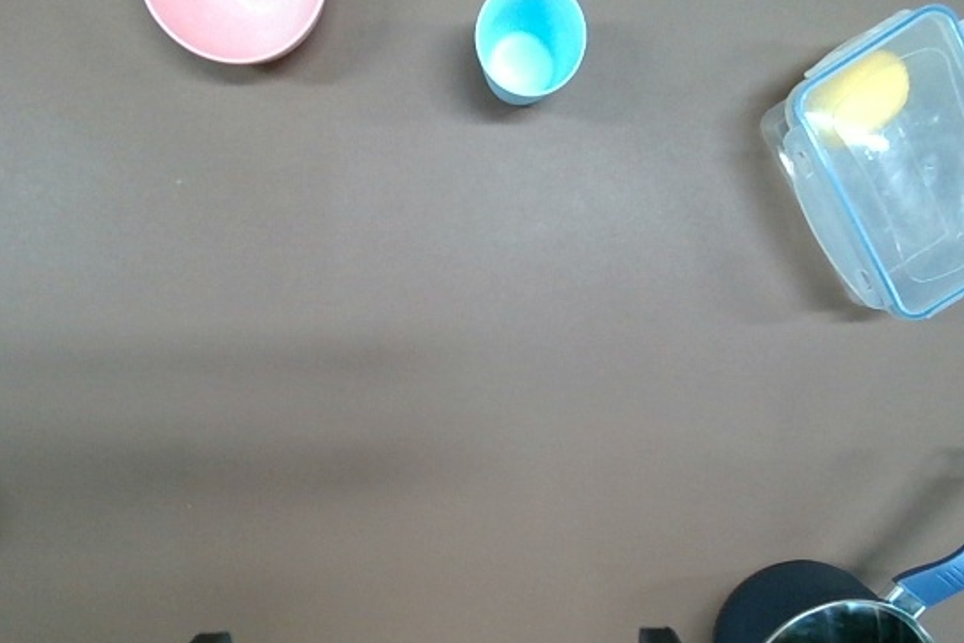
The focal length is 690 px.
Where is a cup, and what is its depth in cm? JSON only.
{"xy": [529, 34], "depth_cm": 53.1}
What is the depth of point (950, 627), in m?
0.653
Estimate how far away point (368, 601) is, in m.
0.630
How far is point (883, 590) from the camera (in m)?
0.646
